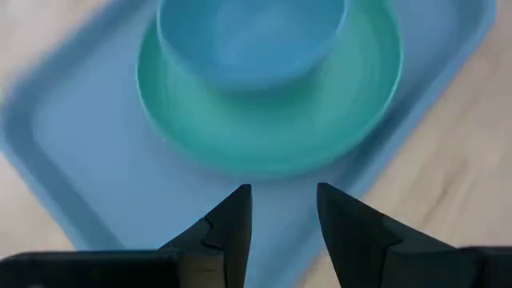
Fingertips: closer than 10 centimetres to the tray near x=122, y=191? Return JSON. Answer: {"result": false}
